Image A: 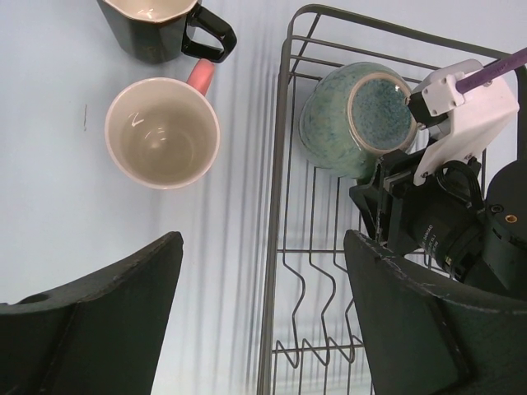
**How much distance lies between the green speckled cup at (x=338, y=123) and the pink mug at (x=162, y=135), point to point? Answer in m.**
0.172

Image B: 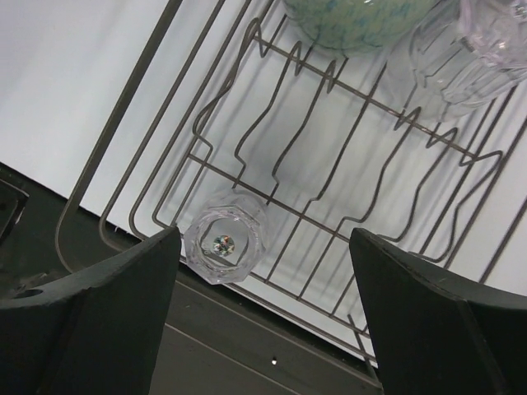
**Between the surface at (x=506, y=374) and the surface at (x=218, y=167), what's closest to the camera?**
surface at (x=506, y=374)

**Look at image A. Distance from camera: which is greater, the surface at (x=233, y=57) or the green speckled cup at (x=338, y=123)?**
surface at (x=233, y=57)

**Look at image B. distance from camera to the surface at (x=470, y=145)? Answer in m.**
0.274

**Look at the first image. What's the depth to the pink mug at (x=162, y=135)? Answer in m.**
0.322

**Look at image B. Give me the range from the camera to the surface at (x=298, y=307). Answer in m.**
0.285

